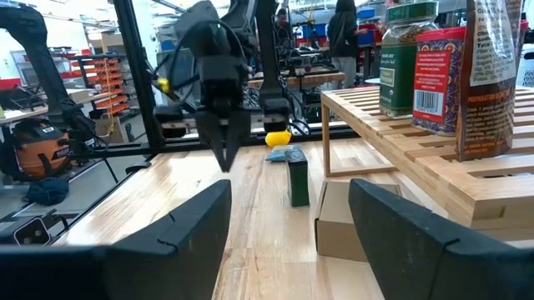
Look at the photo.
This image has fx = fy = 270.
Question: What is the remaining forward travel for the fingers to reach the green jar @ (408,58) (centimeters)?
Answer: 17.4

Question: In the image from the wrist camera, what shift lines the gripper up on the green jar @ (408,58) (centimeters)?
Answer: right: 12.3, up: 4.8

